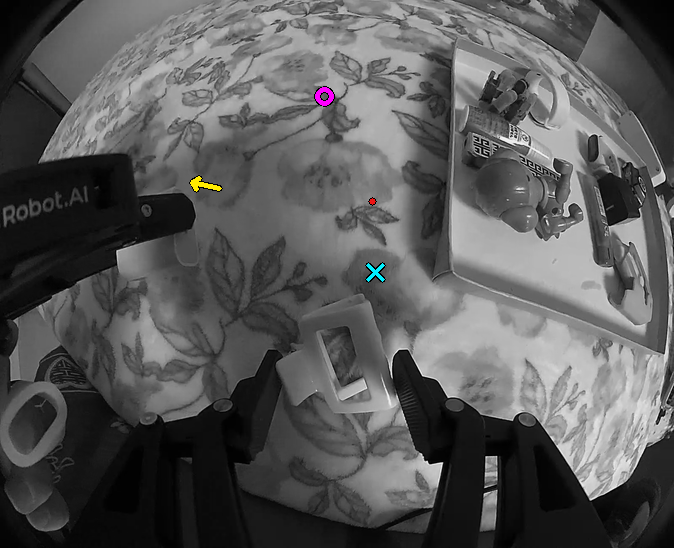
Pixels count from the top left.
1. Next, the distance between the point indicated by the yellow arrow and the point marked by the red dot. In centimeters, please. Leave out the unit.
13.0
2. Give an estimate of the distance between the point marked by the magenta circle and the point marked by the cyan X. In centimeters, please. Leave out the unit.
14.2
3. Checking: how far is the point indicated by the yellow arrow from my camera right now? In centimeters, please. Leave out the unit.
15.6
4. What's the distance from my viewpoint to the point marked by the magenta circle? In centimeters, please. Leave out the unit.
15.7
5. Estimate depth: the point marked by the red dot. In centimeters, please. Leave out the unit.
14.5
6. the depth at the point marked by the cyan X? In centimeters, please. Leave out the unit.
14.0
